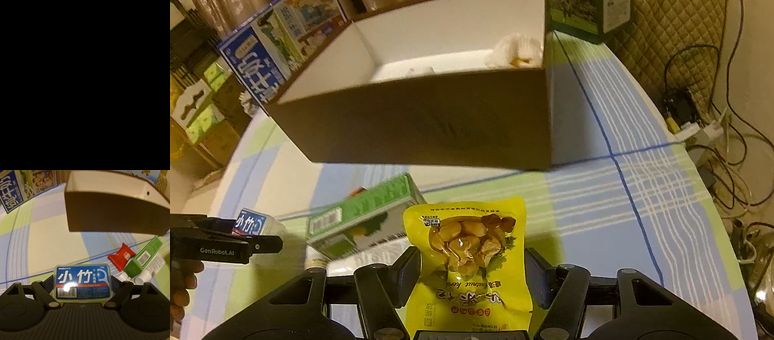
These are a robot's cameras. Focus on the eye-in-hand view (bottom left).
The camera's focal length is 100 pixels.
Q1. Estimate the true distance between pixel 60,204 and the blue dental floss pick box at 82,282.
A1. About 0.294 m apart.

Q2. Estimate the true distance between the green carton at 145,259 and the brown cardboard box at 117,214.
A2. About 0.114 m apart.

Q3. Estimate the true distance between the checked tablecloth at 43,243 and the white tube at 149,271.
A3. About 0.265 m apart.

